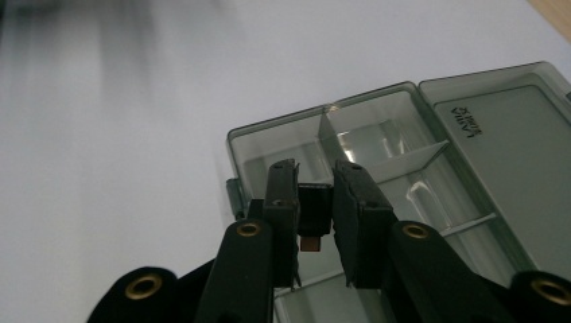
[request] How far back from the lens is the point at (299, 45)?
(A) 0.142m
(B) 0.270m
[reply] B
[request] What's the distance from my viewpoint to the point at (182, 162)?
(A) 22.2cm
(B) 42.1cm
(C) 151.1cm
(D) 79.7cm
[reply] A
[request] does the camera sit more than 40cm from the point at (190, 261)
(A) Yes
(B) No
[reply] B
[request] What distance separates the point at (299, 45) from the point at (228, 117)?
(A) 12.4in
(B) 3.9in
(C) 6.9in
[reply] B
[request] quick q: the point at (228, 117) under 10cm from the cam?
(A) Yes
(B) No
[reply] B
